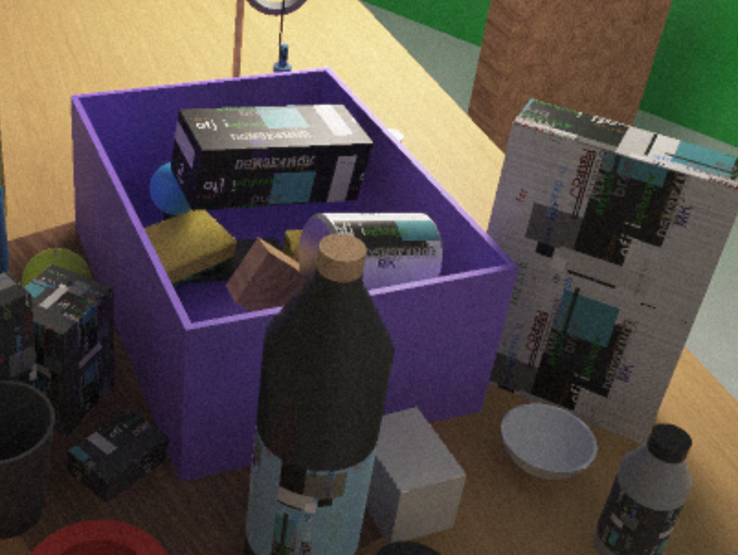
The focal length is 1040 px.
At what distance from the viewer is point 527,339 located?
3.287ft

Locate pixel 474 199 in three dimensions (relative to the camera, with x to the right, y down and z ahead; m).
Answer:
(0.131, -0.098, 1.327)

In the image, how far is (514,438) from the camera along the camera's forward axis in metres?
0.980

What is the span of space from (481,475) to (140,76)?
2.739ft

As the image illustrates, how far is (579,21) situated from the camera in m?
2.697

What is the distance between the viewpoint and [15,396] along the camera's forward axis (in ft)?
2.684

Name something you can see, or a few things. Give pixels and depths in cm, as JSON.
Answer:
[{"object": "sponge", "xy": [191, 245], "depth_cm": 107.1}, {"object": "box", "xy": [606, 260], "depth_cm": 92.6}]

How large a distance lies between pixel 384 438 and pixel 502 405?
0.190 meters

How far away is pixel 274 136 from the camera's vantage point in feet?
3.375

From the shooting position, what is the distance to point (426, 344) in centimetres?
92.3

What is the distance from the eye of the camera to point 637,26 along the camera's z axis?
9.123ft

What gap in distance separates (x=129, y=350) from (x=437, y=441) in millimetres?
317

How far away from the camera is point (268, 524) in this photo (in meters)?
0.761

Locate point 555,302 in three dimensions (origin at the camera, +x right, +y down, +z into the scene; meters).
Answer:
(0.167, 0.022, 0.969)
